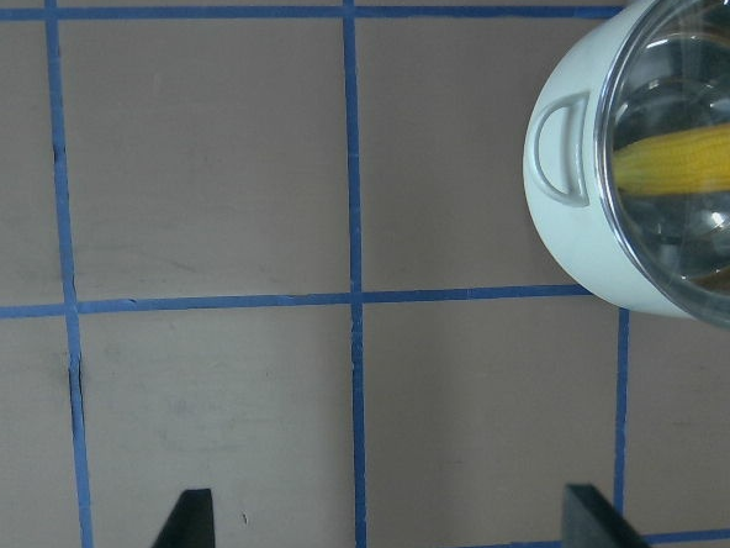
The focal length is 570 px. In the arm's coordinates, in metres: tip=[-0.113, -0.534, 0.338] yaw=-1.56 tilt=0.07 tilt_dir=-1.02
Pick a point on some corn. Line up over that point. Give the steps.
Corn: pixel (687, 162)
Spot straight below the gripper: (331, 333)
Offset right in the picture ~ 0.254 m
Offset up in the picture ~ 0.131 m
Picture right, in the arm's axes = (cos(yaw), sin(yaw)) = (cos(-1.56), sin(-1.56)) = (0.011, -1.000)
Picture up, in the arm's axes = (-sin(yaw), cos(yaw)) = (1.000, 0.011)
Move = offset right * picture right + offset up * picture up = 0.254 * (0.011, -1.000) + 0.131 * (1.000, 0.011) = (0.134, -0.253) m
Goal = tip + move = (-0.113, -0.534) + (0.134, -0.253) = (0.021, -0.787) m
Length of the move = sqrt(0.134**2 + (-0.253)**2) = 0.286 m
Already lined up (within 0.02 m)? 0.286 >= 0.02, so no
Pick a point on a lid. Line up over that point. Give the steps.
Lid: pixel (662, 128)
Spot straight below the gripper: (331, 333)
Offset right in the picture ~ 0.267 m
Offset up in the picture ~ 0.165 m
Picture right, in the arm's axes = (cos(yaw), sin(yaw)) = (cos(-1.56), sin(-1.56)) = (0.011, -1.000)
Picture up, in the arm's axes = (-sin(yaw), cos(yaw)) = (1.000, 0.011)
Move = offset right * picture right + offset up * picture up = 0.267 * (0.011, -1.000) + 0.165 * (1.000, 0.011) = (0.168, -0.265) m
Goal = tip + move = (-0.113, -0.534) + (0.168, -0.265) = (0.055, -0.799) m
Length of the move = sqrt(0.168**2 + (-0.265)**2) = 0.314 m
Already lined up (within 0.02 m)? 0.314 >= 0.02, so no
